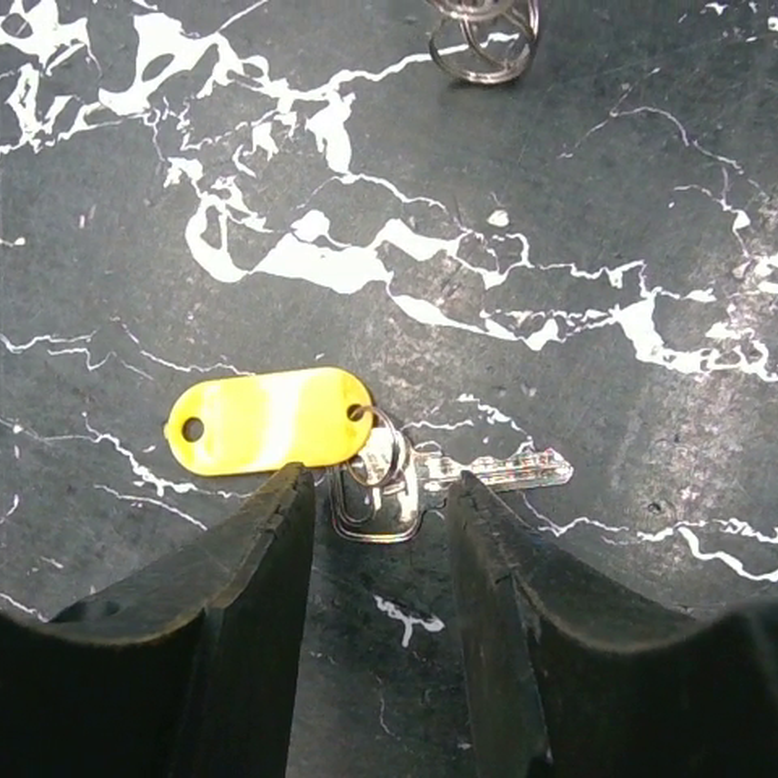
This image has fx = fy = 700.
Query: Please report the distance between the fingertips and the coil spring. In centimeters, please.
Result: about 9.9 centimeters
